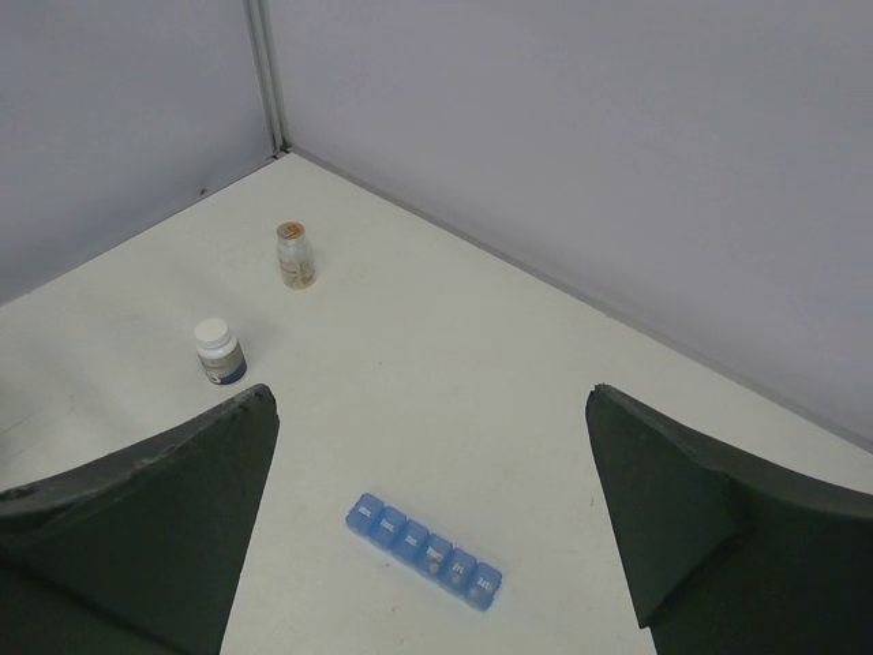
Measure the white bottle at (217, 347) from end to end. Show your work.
True size ≈ 8.7 cm
Edges: (206, 319), (232, 382)
Size in pixels = √((232 − 206)² + (382 − 319)²) = 68 px
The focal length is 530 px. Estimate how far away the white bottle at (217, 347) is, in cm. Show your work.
Distance = focal length × true size ÷ size in pixels = 530 × 8.7 ÷ 68 = 67.8 cm
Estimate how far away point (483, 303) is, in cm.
80.9
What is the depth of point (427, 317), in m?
0.784
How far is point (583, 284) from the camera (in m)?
0.850
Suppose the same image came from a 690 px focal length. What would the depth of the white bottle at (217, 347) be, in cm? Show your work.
Distance = focal length × true size ÷ size in pixels = 690 × 8.7 ÷ 68 = 88.3 cm
